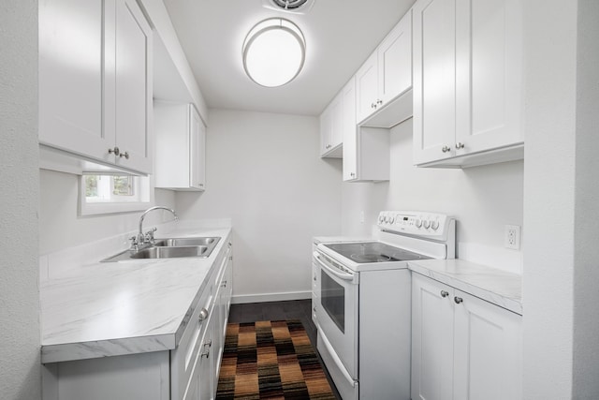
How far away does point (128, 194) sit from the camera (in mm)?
2088

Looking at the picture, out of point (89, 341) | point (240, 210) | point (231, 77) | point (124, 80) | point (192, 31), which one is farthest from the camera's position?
point (240, 210)

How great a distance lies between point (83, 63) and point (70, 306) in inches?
30.0

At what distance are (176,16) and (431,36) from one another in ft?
5.00

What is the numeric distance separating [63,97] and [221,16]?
1.29m

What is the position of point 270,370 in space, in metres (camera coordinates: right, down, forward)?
(-0.22, 1.29, 1.96)

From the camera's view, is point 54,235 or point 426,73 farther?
point 426,73

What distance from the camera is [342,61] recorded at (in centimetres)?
215

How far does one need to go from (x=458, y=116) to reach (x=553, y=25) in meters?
0.49

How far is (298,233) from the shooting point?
3.46 m

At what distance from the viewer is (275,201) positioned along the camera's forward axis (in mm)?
3408

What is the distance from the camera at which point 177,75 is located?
1867mm

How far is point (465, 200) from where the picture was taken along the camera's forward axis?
5.16ft

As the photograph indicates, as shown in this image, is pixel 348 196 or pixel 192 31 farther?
pixel 348 196

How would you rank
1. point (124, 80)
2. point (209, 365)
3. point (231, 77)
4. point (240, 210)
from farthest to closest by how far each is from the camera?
point (240, 210), point (231, 77), point (209, 365), point (124, 80)

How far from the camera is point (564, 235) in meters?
0.75

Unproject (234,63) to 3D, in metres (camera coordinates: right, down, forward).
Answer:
(-0.54, -1.14, 2.17)

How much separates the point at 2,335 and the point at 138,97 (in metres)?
1.00

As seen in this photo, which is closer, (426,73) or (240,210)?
(426,73)

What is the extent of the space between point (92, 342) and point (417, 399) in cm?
164

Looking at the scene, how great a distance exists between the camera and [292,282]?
11.2ft

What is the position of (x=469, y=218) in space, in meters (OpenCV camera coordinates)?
(1.01, 0.11, 1.54)

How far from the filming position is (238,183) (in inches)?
130
